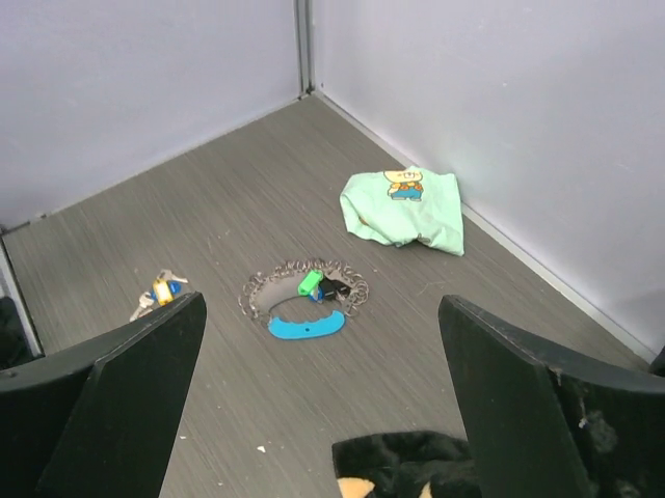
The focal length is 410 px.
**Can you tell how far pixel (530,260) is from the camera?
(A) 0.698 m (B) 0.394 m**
A

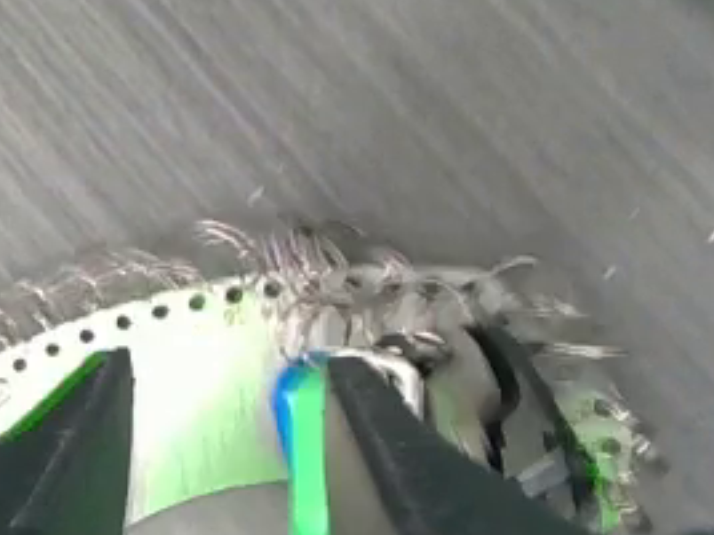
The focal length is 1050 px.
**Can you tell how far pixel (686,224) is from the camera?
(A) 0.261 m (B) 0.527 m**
A

